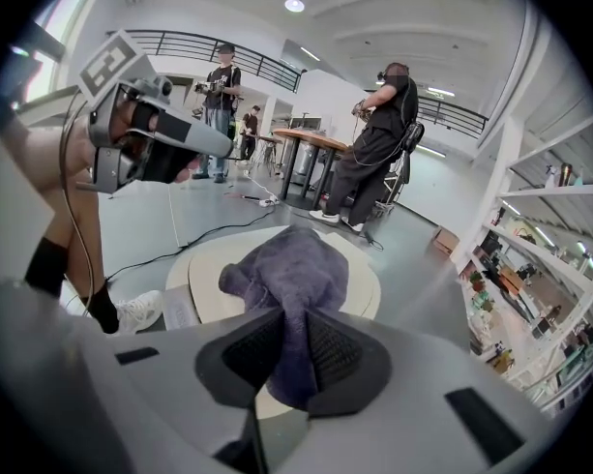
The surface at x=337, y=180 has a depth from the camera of 1.22 meters.
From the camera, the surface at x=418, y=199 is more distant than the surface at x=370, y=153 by 3.11 meters.
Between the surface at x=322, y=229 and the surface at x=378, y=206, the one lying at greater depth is the surface at x=378, y=206.
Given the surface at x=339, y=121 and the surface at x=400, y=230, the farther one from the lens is the surface at x=339, y=121.
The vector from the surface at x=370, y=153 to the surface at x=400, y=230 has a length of 1.54 meters.
